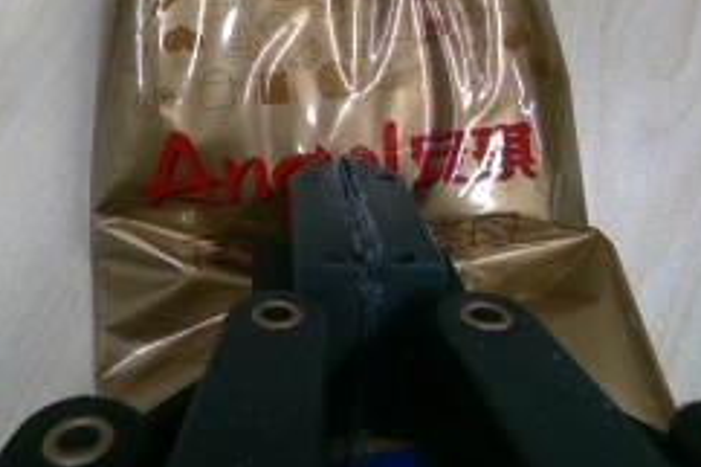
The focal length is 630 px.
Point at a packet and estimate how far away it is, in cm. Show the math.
Position in the image: (331, 30)
Endpoints: (97, 126), (572, 126)
Size in the image = 572 − 97 = 475 px
Physical size ≈ 7.2 cm
Distance from the camera = focal length × physical size ÷ size in the image = 630 × 7.2 ÷ 475 = 9.5 cm
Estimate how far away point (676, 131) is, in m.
0.131
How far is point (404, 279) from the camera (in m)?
0.073
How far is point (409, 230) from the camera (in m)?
0.078
